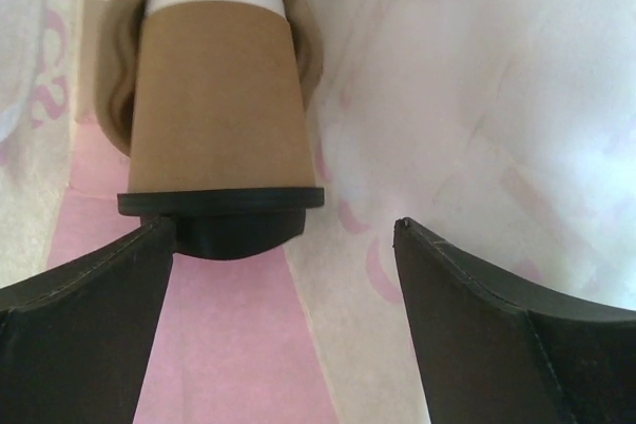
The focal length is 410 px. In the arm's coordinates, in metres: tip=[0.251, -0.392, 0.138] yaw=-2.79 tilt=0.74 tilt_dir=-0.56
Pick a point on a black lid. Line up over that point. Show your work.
Black lid: pixel (237, 224)
Where the gripper would land: (297, 218)
Offset right in the picture ≈ -0.015 m
Offset up in the picture ≈ 0.001 m
Picture right, in the arm's axes = (cos(yaw), sin(yaw)) = (cos(-2.79), sin(-2.79)) = (-0.939, -0.344)
Picture up, in the arm's axes = (-sin(yaw), cos(yaw)) = (0.344, -0.939)
Move = offset right × picture right + offset up × picture up = -0.015 × (-0.939, -0.344) + 0.001 × (0.344, -0.939) = (0.014, 0.004) m
Target = tip + move = (0.251, -0.392) + (0.014, 0.004) = (0.265, -0.388) m
Distance to move = √(0.014² + 0.004²) = 0.015 m
Lined up already (within 0.02 m)? 0.015 < 0.02, so yes
